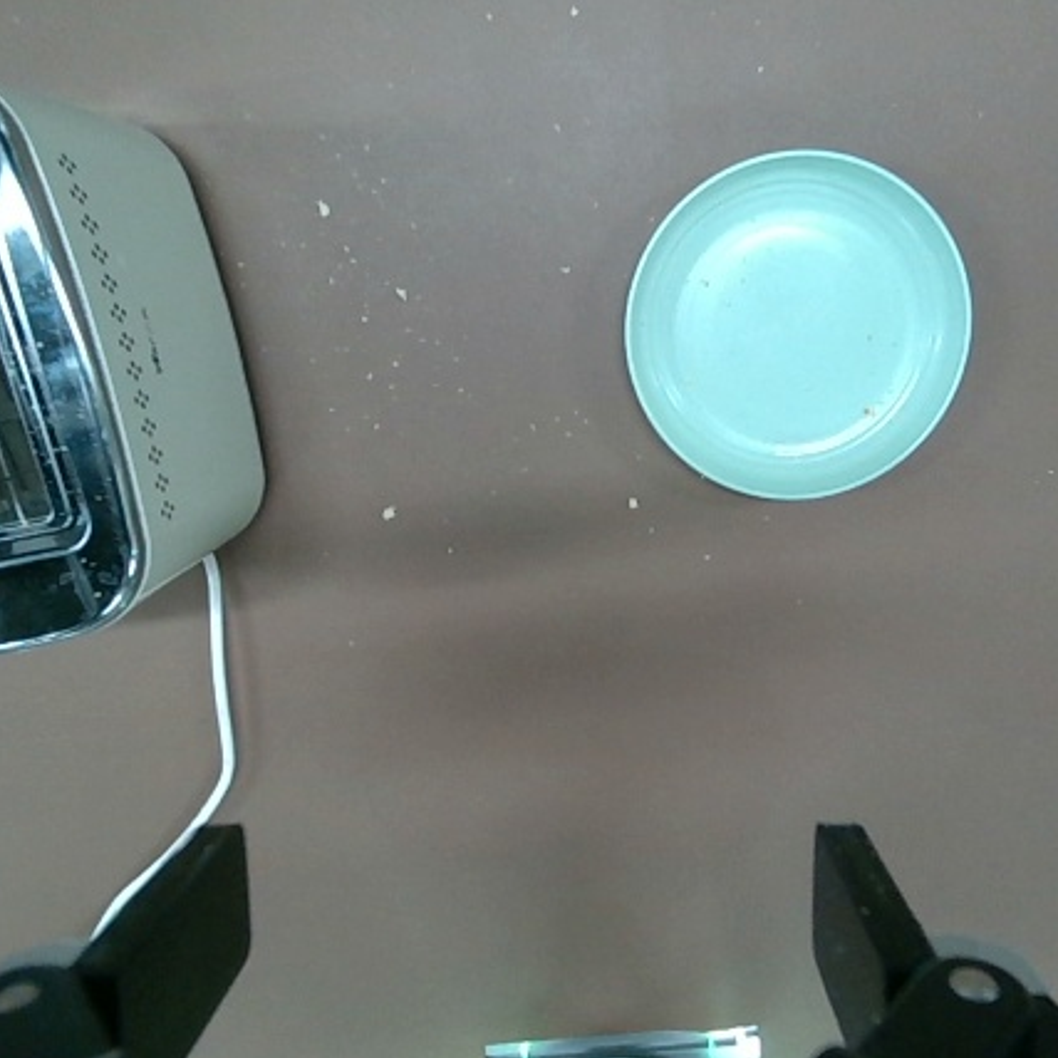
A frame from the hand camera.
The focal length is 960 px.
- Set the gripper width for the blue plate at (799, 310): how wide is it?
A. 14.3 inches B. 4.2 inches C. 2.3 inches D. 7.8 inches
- D. 7.8 inches
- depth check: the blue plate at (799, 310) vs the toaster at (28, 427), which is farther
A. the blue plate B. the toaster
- A. the blue plate
